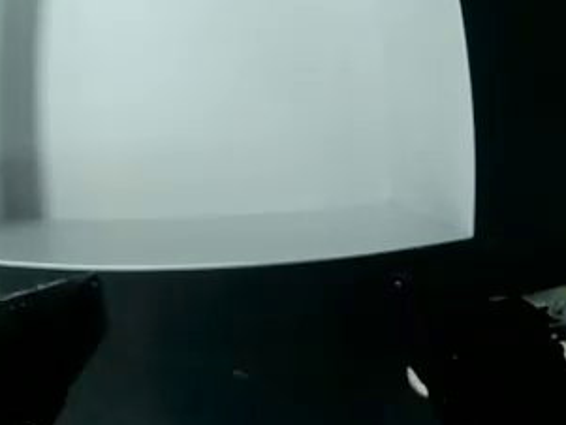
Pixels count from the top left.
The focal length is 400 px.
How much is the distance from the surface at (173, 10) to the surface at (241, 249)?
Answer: 22.1 cm.
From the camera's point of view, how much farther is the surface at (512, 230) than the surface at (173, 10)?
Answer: 7.7 cm.
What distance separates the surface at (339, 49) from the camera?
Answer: 33.1 cm.
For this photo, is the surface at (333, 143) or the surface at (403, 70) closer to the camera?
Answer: The surface at (403, 70).
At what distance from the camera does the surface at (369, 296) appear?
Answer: 37.7 cm.
